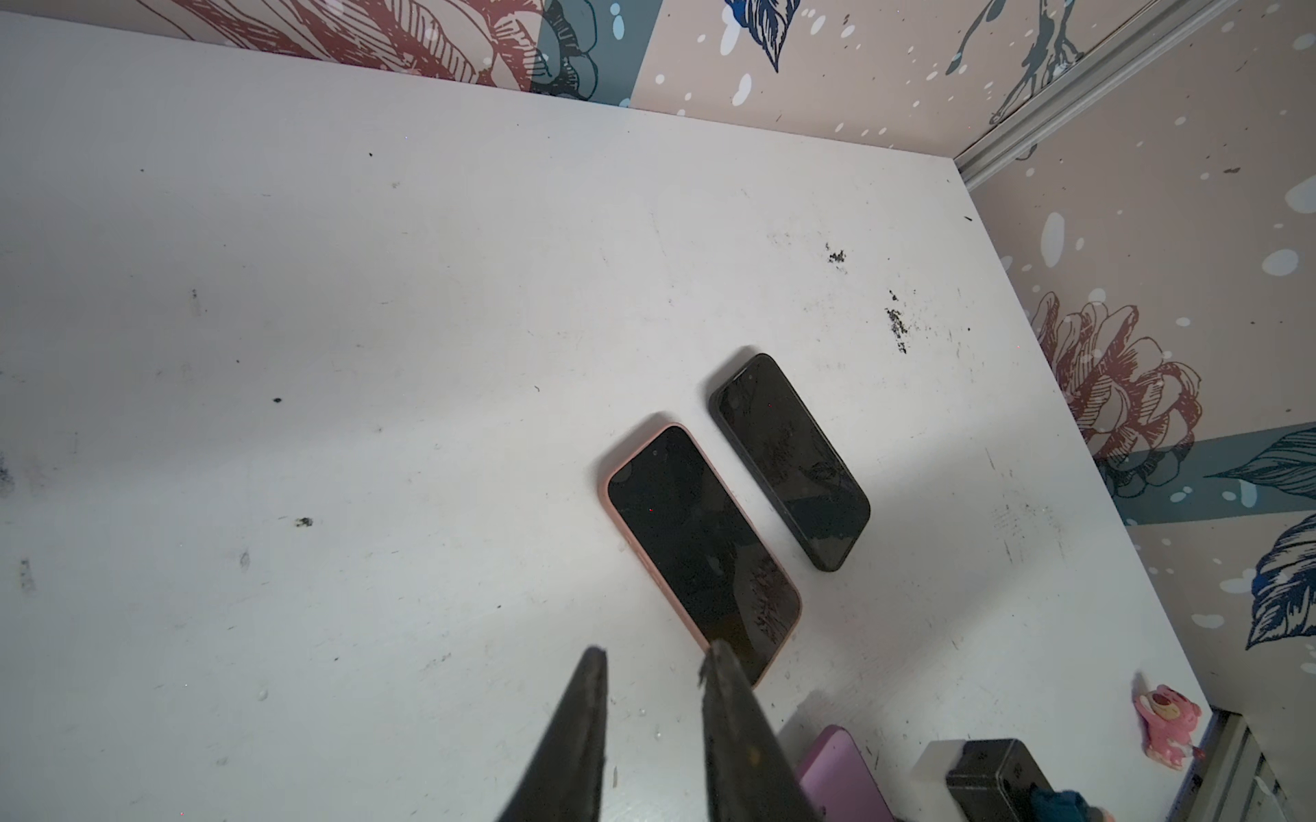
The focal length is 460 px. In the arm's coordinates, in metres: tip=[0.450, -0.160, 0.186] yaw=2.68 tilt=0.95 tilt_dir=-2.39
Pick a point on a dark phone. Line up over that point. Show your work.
Dark phone: pixel (790, 463)
Going straight down, the gripper lands at: (503, 635)
Offset right in the image ≈ 0.191 m
Offset up in the image ≈ 0.103 m
Image right, in the arm's axes = (cos(yaw), sin(yaw)) = (cos(2.68), sin(2.68)) = (-0.895, 0.445)
Image up, in the arm's axes = (-sin(yaw), cos(yaw)) = (-0.445, -0.895)
Move = offset right × image right + offset up × image up = 0.191 × (-0.895, 0.445) + 0.103 × (-0.445, -0.895) = (-0.217, -0.007) m
Target = tip + move = (0.450, -0.160) + (-0.217, -0.007) = (0.233, -0.167) m
Distance to move = √((-0.217)² + (-0.007)²) = 0.217 m
Lined up to begin with (within 0.02 m)? 0.217 ≥ 0.02, so no
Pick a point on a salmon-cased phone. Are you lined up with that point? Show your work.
Salmon-cased phone: pixel (701, 555)
Going straight down, the gripper lands at: (503, 635)
Offset right in the image ≈ 0.112 m
Offset up in the image ≈ 0.039 m
Image right, in the arm's axes = (cos(yaw), sin(yaw)) = (cos(2.68), sin(2.68)) = (-0.895, 0.445)
Image up, in the arm's axes = (-sin(yaw), cos(yaw)) = (-0.445, -0.895)
Move = offset right × image right + offset up × image up = 0.112 × (-0.895, 0.445) + 0.039 × (-0.445, -0.895) = (-0.118, 0.015) m
Target = tip + move = (0.450, -0.160) + (-0.118, 0.015) = (0.332, -0.145) m
Distance to move = √((-0.118)² + 0.015²) = 0.119 m
Lined up (within 0.02 m)? 0.119 ≥ 0.02, so no
